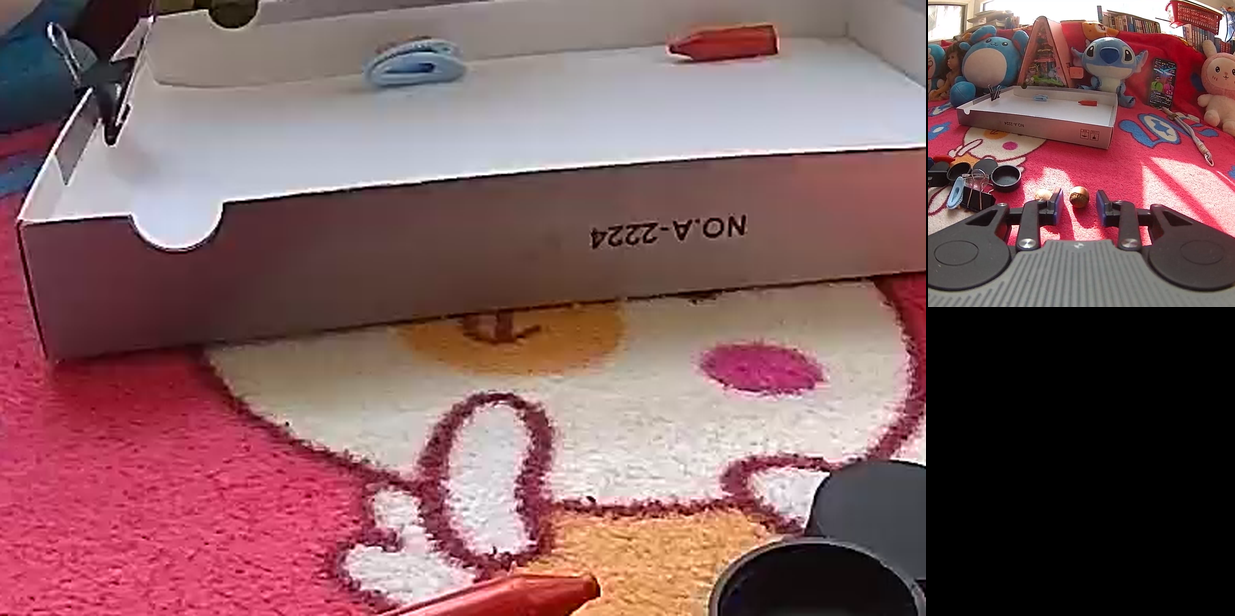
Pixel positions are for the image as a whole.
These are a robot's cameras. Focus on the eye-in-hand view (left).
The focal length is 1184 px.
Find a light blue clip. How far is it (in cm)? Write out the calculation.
Position in the image: (414, 65)
Endpoints: (366, 68), (460, 58)
Size in the image = √((460 - 366)² + (68 - 58)²) = 95 px
Real size ≈ 3.5 cm
Distance from the camera = focal length × real size / size in the image = 1184 × 3.5 / 95 = 43.6 cm
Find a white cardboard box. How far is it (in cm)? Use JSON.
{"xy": [604, 239], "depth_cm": 26.5}
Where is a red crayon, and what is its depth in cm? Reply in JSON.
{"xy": [723, 44], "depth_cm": 44.5}
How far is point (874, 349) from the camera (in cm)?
25.7
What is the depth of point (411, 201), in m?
0.252
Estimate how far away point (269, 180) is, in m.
0.352
